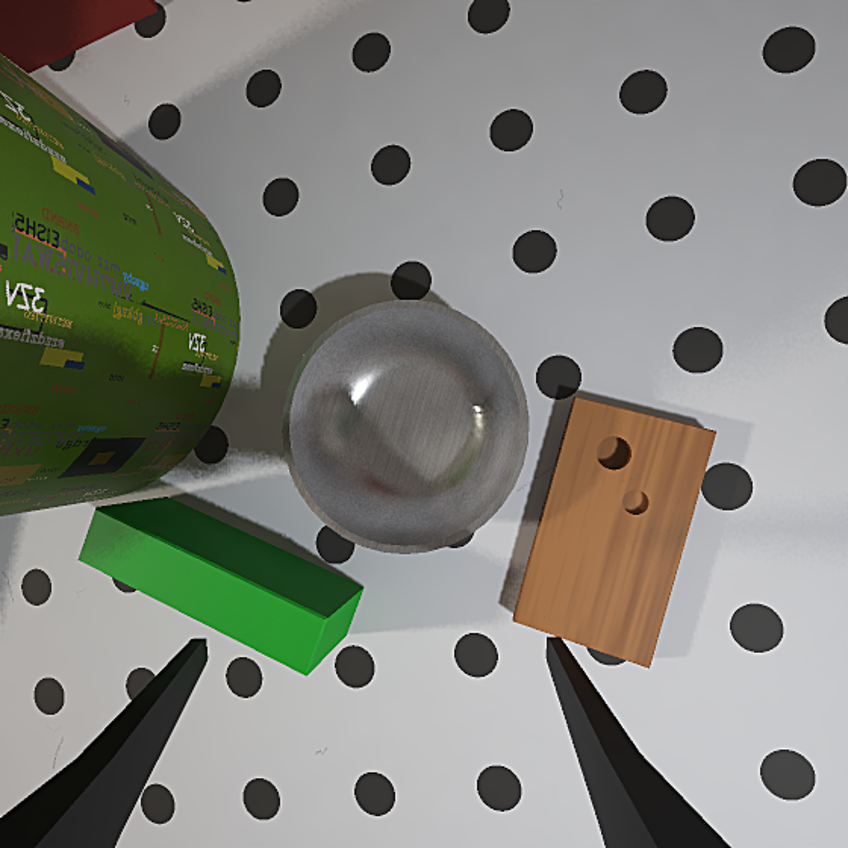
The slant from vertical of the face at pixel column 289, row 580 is 0°.
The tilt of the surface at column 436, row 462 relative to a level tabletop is 0°.
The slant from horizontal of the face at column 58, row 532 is 0°.
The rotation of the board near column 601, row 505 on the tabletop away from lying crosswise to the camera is 74°.
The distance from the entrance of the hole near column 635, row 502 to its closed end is 0.3 cm.
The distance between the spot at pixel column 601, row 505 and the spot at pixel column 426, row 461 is 7.0 cm.
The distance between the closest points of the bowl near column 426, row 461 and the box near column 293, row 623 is 2.4 cm.
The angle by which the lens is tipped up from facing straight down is 12°.
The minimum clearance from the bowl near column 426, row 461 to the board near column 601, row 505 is 1.8 cm.
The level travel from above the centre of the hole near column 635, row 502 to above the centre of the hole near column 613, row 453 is 1.9 cm.
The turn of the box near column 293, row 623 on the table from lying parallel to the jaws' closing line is 21°.
